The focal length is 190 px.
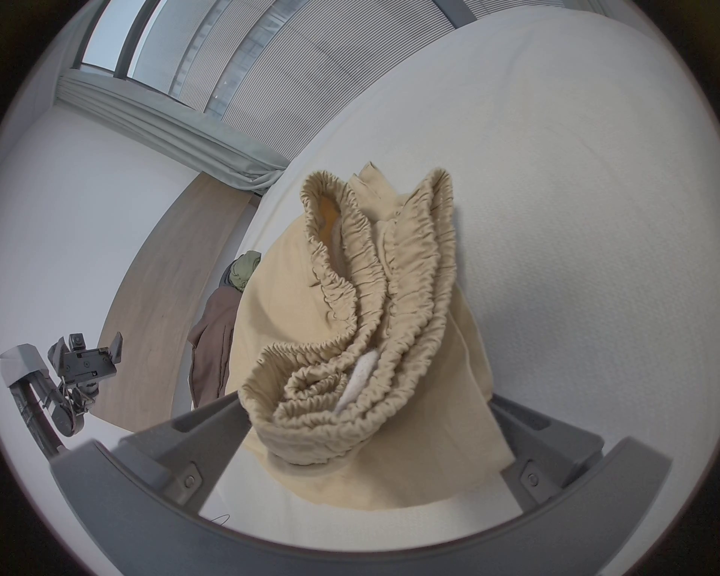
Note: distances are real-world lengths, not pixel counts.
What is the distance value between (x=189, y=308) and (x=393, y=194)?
39.28 inches

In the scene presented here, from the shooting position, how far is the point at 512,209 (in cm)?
7.6

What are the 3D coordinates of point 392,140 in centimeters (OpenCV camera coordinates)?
(4.0, -17.1, 19.1)

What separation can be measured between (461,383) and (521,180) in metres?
0.105

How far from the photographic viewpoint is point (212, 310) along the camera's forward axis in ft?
1.396

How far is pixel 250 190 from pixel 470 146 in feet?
4.424

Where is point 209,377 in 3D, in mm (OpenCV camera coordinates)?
(-332, 198, 345)

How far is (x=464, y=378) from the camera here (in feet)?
0.223

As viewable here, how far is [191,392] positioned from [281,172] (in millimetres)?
1225

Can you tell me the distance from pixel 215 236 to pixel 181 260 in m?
0.233

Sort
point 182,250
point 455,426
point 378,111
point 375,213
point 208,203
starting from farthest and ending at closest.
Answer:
point 208,203 > point 182,250 > point 378,111 > point 375,213 > point 455,426

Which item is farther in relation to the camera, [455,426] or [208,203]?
[208,203]

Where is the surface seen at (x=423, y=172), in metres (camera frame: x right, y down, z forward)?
(0.050, -0.089, 0.132)

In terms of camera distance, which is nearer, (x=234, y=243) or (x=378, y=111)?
(x=378, y=111)

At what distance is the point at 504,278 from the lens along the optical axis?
7.1 centimetres

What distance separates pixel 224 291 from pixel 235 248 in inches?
26.65

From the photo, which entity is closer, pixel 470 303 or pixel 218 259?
pixel 470 303

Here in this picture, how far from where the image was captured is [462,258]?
0.293ft

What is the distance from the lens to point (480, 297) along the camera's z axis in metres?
0.076

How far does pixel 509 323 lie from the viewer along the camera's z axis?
64 mm

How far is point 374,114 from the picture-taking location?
294 mm

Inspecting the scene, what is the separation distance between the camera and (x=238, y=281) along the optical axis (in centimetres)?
43.5

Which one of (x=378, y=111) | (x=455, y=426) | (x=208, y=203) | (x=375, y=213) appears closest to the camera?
(x=455, y=426)
